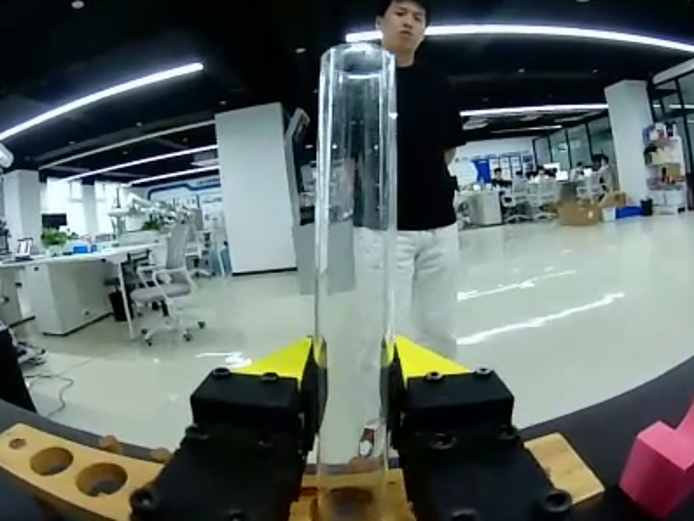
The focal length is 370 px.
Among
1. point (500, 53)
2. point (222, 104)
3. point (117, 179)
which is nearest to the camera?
point (500, 53)

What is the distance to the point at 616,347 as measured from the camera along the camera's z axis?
1588 millimetres

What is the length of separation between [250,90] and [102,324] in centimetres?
335.8

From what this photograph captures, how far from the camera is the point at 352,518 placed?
92 millimetres

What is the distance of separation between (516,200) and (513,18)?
301.3cm

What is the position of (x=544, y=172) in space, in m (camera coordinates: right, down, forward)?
(3.181, -1.340, 5.224)

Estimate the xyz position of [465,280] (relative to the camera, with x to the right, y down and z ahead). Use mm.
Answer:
(1091, 205, 3305)

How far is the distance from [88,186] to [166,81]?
2.914 m

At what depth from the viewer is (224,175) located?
489.5cm

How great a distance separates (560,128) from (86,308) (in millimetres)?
7091

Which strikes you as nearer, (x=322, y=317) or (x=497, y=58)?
(x=322, y=317)

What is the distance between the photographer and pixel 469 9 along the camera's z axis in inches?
118.63

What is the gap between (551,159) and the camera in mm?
5268

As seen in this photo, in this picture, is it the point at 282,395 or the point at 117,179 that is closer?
the point at 282,395

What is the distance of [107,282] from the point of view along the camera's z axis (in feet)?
10.863

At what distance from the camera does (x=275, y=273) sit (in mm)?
4982

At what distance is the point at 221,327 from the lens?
9.706 feet

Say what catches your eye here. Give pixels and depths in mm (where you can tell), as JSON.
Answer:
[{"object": "test tube", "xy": [353, 273], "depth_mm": 91}, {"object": "wooden rack", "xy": [72, 472]}]
